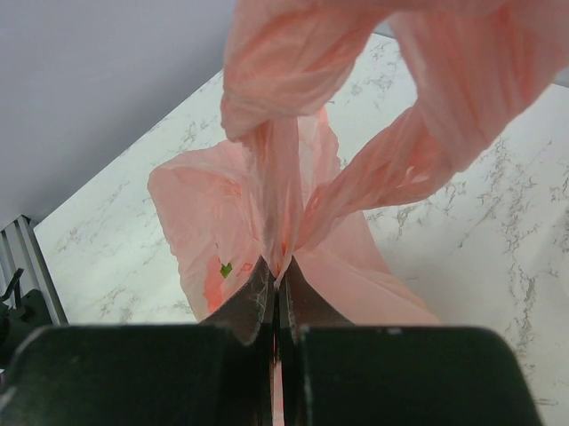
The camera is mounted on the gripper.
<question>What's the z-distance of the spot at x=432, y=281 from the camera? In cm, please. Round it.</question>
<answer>Maybe 37 centimeters.</answer>
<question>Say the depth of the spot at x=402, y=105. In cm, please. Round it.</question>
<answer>It's 52 centimeters away.</answer>
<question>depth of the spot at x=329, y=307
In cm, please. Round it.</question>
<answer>9 centimeters.</answer>
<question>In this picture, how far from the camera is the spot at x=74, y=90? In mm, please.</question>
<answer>633 millimeters, roughly.</answer>
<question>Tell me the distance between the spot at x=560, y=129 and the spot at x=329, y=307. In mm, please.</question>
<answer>Somewhere around 481 millimeters.</answer>
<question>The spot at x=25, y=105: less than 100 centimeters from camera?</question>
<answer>yes</answer>
